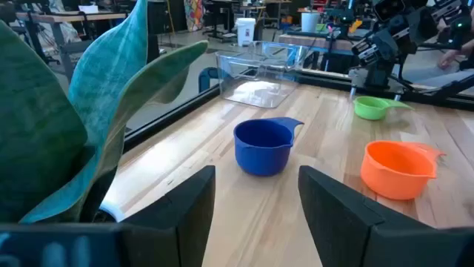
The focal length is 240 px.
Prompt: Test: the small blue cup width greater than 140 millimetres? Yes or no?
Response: No

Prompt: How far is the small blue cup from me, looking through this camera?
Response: Roughly 376 millimetres

